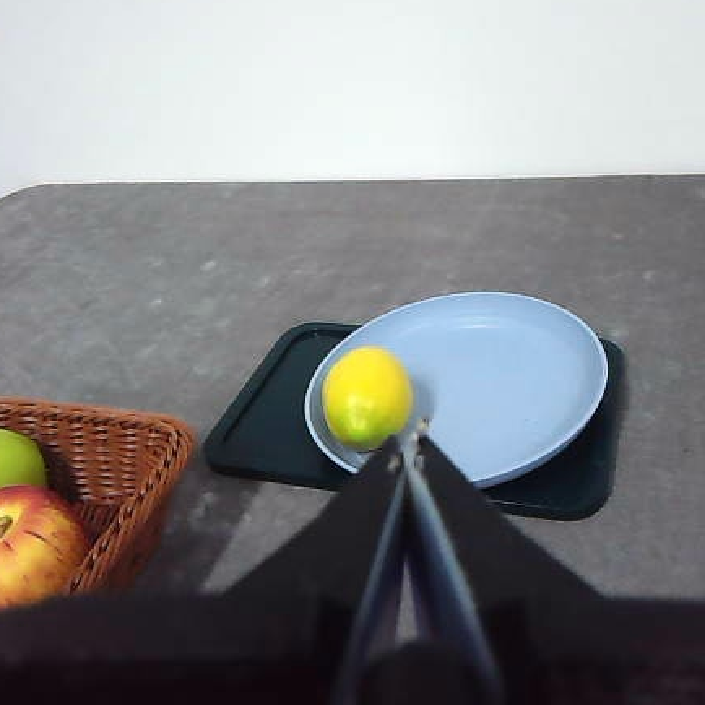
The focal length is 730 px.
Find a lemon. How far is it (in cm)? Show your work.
Location: (367, 389)
Opposite edges: (328, 424), (404, 369)
Apparent size = √((404 − 328)² + (424 − 369)²) = 94 px
Real size ≈ 5.9 cm
Depth = focal length × real size / apparent size = 730 × 5.9 / 94 = 45.8 cm
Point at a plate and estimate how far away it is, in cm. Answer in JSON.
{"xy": [509, 371], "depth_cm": 50.4}
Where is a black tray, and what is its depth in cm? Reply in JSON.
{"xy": [259, 441], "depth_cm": 49.4}
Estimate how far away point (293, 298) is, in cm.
65.1
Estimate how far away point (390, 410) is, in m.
0.44
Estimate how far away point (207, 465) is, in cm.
48.9
